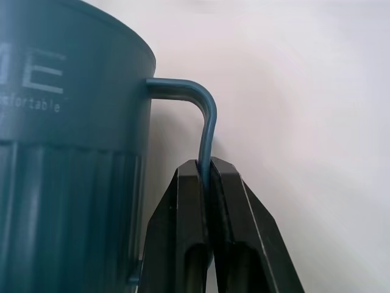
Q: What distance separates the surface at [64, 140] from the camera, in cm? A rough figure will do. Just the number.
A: 7
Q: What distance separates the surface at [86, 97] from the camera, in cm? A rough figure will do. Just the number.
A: 7
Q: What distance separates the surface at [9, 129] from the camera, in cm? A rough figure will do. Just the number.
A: 6
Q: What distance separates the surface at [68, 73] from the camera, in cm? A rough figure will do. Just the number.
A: 7
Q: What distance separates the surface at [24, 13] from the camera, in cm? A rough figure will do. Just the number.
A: 6
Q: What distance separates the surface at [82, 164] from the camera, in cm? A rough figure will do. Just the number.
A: 7
